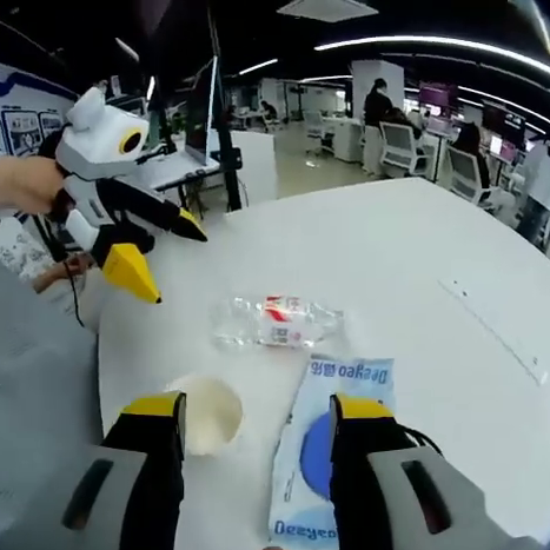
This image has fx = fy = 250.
> Along the viewing direction, how far away is the paper cup at column 213, row 403? Use inches. No need to be exact. Return JSON.
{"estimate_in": 8}
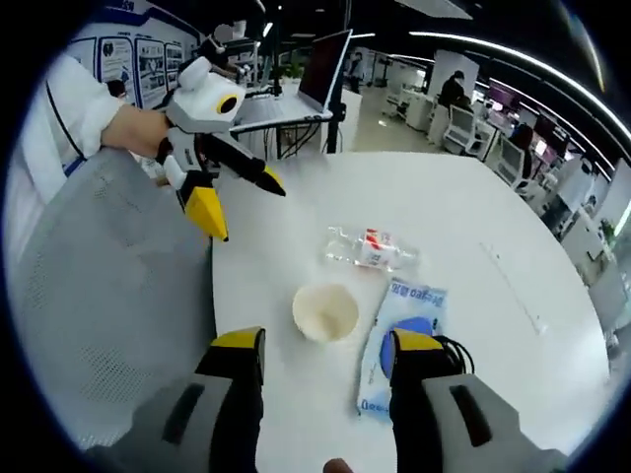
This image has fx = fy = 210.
> Along the viewing direction, how far away is the paper cup at column 325, row 309? Use inches. No need to be exact. Return JSON.
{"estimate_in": 9}
